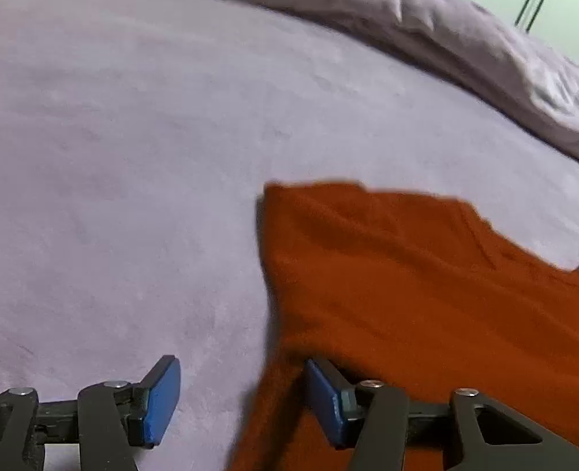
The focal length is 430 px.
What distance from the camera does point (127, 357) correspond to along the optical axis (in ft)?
0.578

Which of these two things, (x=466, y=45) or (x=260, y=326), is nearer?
(x=260, y=326)

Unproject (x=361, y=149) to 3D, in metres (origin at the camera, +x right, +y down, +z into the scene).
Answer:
(0.067, -0.079, 0.393)

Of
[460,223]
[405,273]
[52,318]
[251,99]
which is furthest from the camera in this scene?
[251,99]

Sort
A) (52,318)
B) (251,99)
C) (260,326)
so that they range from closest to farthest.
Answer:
1. (52,318)
2. (260,326)
3. (251,99)

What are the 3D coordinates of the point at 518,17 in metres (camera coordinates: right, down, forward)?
(1.131, -1.052, 1.684)

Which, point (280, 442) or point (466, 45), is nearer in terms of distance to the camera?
point (280, 442)

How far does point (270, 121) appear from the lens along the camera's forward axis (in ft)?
1.236

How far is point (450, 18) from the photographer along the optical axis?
0.672m

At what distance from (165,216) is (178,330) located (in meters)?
0.080

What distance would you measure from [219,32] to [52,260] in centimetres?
44.1

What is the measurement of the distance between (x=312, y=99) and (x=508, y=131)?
15.72 inches

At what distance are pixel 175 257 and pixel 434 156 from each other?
1.052 feet

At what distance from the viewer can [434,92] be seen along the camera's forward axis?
63.8 cm

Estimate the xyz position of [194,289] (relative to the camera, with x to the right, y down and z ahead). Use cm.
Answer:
(-4.8, 2.8, 21.7)

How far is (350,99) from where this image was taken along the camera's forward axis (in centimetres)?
48.2

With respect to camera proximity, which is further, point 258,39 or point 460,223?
point 258,39

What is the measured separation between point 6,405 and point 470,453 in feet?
0.321

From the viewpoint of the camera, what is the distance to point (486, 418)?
0.086m

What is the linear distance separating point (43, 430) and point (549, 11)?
232.1cm

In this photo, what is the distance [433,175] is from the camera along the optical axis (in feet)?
1.331

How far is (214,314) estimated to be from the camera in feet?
0.689

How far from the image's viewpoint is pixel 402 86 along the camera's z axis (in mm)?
598
